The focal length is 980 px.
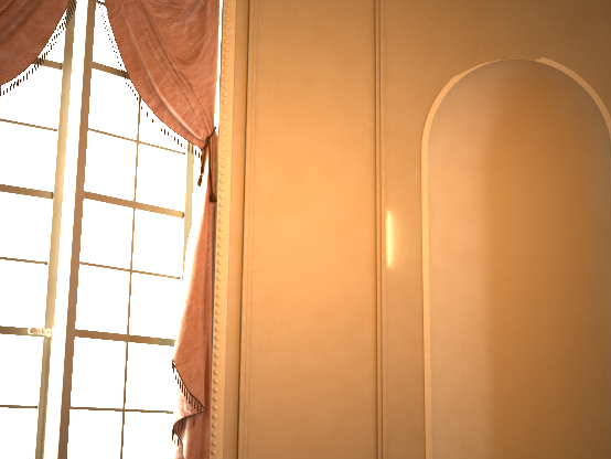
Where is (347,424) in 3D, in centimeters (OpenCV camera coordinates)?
(19, 90, 453)

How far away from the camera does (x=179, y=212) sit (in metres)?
4.72

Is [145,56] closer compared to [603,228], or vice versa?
[145,56]

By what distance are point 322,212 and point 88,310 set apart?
47.4 inches

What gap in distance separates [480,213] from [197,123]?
1631 millimetres

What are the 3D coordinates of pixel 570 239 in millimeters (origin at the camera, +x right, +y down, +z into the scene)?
(1369, 54, 5100)

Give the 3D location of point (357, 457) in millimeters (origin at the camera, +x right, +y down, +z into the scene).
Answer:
(239, 1045, 4507)

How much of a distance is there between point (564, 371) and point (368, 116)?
1626 millimetres

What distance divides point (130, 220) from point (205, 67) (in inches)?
32.3

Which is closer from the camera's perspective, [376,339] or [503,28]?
[376,339]

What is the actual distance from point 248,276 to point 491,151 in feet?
5.33

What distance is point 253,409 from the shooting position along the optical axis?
443 cm

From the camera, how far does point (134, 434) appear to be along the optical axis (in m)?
4.37

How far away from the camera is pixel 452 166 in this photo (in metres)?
5.23

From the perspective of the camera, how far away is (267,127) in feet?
15.5

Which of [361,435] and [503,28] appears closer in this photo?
[361,435]

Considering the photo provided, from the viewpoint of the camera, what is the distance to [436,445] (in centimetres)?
476

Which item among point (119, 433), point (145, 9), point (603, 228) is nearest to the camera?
point (119, 433)

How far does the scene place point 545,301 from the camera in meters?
5.12

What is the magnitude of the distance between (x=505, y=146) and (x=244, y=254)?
1.67 meters

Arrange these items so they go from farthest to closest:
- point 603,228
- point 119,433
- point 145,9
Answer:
point 603,228
point 145,9
point 119,433

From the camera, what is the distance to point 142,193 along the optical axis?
460 centimetres

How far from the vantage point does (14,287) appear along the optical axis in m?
4.23
